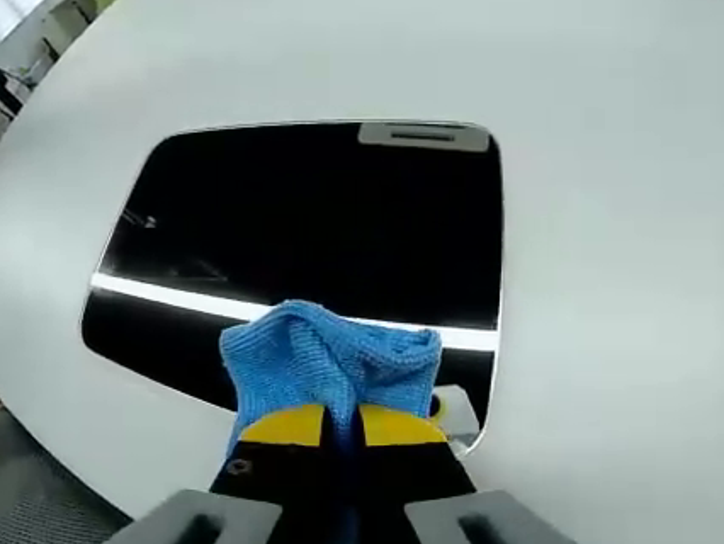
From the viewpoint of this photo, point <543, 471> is 12 centimetres away.
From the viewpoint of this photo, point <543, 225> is 15 centimetres away.
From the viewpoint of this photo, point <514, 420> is 13 centimetres away.
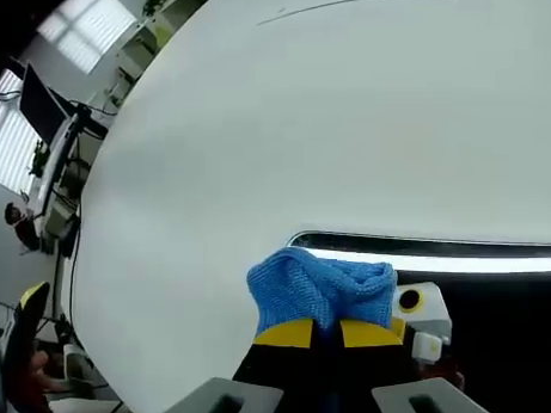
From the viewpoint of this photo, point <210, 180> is 23 centimetres away.
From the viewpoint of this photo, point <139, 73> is 353 centimetres away.
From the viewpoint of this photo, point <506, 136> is 11 centimetres away.
